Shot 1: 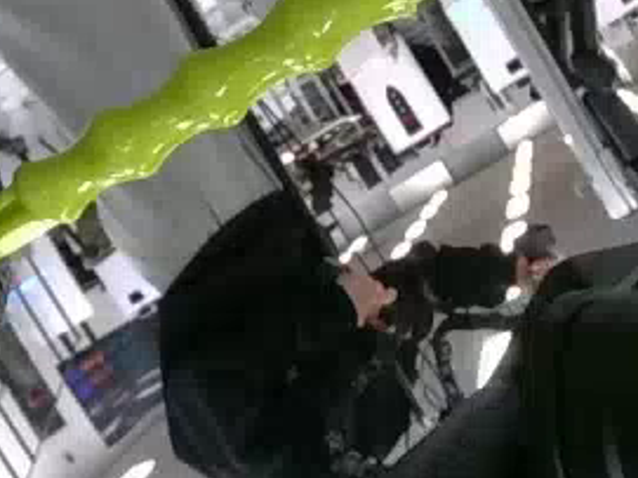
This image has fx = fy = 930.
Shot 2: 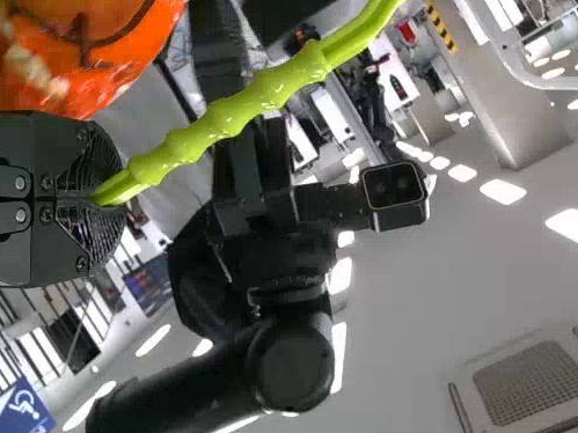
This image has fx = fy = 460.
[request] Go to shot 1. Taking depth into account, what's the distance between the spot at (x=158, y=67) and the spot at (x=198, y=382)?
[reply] 0.59 metres.
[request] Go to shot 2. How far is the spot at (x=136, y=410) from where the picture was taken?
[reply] 0.40 metres.
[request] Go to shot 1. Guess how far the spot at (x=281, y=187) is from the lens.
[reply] 1.73 metres.
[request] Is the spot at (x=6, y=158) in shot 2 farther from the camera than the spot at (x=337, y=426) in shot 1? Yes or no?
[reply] No.
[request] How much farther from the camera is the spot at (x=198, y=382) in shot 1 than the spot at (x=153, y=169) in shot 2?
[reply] 1.56 metres.
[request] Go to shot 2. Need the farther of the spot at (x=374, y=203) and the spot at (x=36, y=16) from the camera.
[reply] The spot at (x=374, y=203).
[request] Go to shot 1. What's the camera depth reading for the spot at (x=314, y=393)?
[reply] 1.73 metres.
